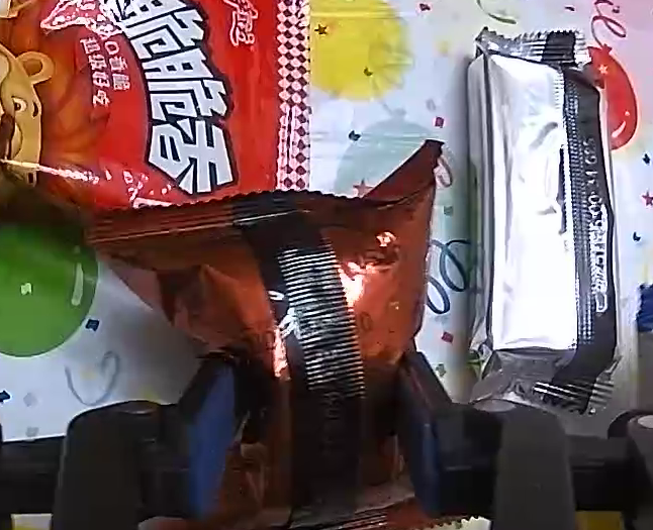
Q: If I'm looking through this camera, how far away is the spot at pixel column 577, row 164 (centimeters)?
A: About 22.7 centimetres from the camera.
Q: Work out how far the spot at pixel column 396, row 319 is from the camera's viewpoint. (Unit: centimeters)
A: It's roughly 15.4 centimetres from the lens.
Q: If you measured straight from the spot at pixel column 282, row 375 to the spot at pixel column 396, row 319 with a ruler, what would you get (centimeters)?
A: Looks like 2.7 centimetres.
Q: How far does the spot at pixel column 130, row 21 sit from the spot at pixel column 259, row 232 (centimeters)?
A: Estimated: 8.4 centimetres.
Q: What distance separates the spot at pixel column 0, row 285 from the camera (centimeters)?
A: The spot at pixel column 0, row 285 sits about 19.6 centimetres away.
